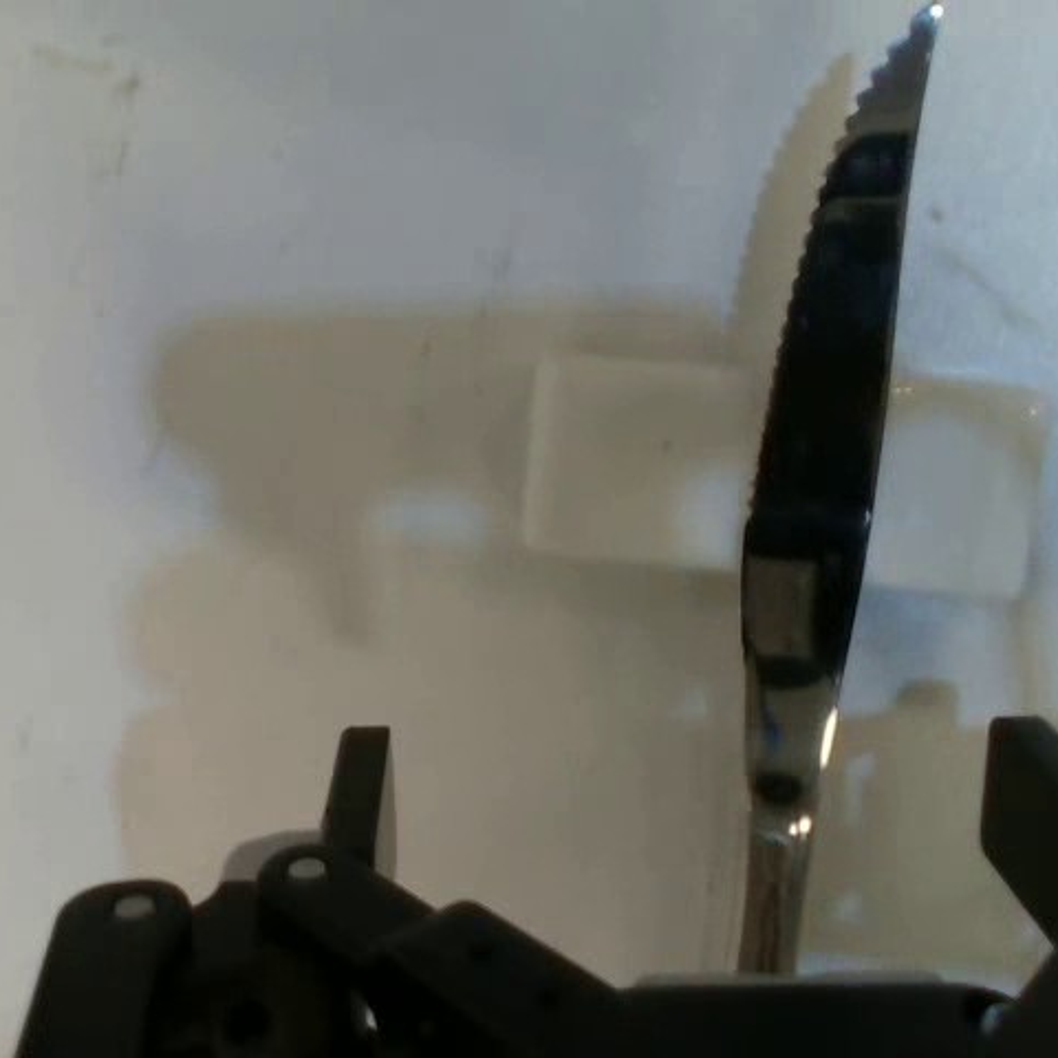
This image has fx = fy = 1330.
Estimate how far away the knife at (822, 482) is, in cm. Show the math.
Real span ≈ 1.7 cm
Endpoints: (756, 473), (876, 491)
Span in the image = √((876 - 756)² + (491 - 473)²) = 121 px
Distance from the camera = focal length × real span / span in the image = 1330 × 1.7 / 121 = 18.7 cm
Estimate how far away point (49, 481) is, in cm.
23.8
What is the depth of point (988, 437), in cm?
19.9
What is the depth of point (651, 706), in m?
0.224
